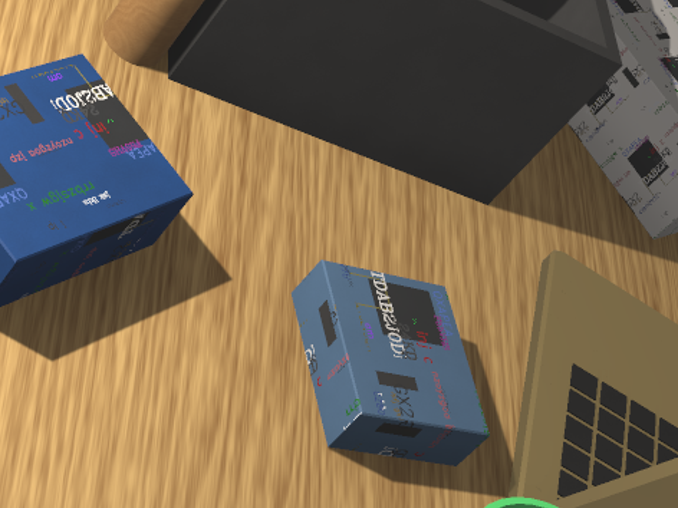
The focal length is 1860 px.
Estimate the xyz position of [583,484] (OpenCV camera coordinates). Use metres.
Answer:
(0.119, 0.112, 0.907)

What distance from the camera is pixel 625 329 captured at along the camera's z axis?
100.9 centimetres

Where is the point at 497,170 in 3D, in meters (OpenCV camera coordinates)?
(0.086, -0.046, 1.009)

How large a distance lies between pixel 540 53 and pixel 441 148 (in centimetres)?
8.1

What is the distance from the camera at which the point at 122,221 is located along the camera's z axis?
0.801 metres

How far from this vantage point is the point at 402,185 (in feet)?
3.272

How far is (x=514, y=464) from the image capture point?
90.3 centimetres

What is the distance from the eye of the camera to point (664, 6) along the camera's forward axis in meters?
1.151

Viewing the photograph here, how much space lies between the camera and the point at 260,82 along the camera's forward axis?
0.948 meters

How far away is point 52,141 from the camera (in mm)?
805

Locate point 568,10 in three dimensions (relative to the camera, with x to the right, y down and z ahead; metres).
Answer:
(0.124, -0.132, 1.004)

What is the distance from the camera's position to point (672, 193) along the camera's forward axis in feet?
3.566

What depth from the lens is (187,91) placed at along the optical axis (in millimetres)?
945
